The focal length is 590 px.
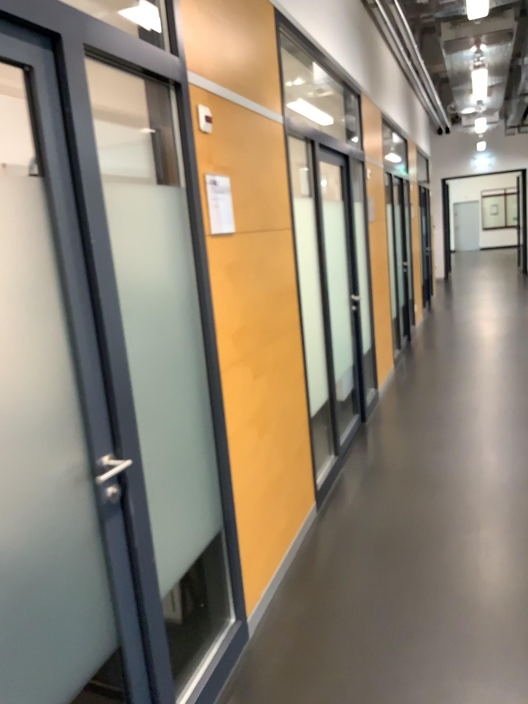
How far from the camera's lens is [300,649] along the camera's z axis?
2.26 m

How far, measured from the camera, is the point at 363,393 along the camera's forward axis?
15.4ft

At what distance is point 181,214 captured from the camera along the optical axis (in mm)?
1993

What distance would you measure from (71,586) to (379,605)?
4.89 feet

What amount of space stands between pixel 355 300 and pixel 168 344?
280 cm

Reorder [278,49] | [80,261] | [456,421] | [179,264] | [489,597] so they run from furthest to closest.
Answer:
1. [456,421]
2. [278,49]
3. [489,597]
4. [179,264]
5. [80,261]

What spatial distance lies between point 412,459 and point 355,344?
40.1 inches

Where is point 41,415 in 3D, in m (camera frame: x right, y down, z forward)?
(-0.50, 0.16, 1.35)

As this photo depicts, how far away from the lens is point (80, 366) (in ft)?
4.83

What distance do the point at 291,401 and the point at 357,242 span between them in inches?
74.9

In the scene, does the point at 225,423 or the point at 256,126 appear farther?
the point at 256,126

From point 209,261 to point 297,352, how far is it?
103 cm

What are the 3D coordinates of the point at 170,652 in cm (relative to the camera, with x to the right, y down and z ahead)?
(-36, 119, 230)

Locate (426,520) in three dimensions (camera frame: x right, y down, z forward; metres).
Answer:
(0.86, 0.93, 3.13)

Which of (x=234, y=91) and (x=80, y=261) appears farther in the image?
(x=234, y=91)

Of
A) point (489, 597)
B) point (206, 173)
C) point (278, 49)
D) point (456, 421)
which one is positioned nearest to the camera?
point (206, 173)

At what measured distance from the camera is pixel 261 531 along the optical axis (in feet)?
8.38

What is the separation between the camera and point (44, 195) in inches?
55.0

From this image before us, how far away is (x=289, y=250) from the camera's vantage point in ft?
9.63

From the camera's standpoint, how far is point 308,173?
3473mm

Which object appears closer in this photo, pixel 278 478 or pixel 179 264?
pixel 179 264

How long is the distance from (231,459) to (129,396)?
30.0 inches

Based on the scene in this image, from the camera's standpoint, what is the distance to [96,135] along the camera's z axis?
151 cm
